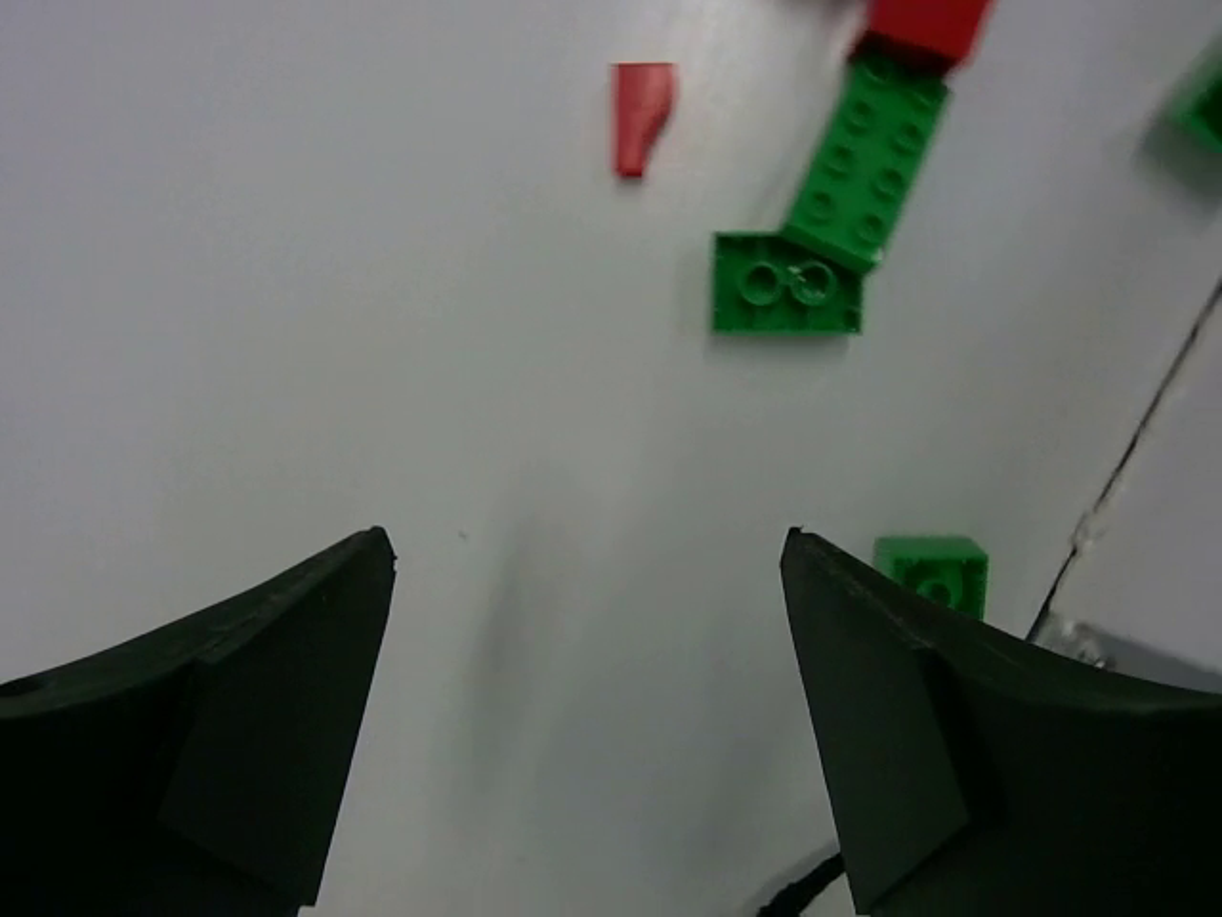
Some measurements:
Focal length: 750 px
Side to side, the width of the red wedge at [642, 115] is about 2 cm.
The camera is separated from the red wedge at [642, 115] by 23 cm.
